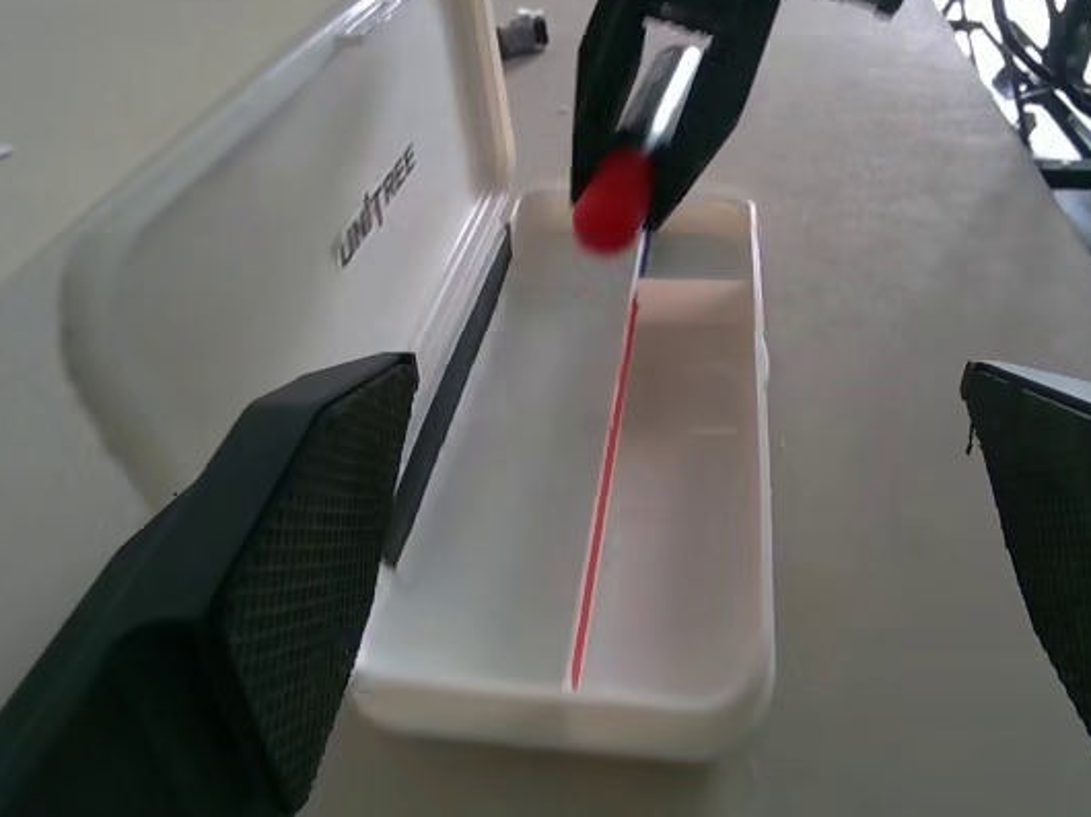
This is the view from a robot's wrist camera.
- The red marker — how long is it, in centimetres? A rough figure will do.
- about 3 cm
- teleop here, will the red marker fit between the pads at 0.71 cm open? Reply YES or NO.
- NO
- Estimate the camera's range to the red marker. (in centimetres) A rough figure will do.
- about 21 cm
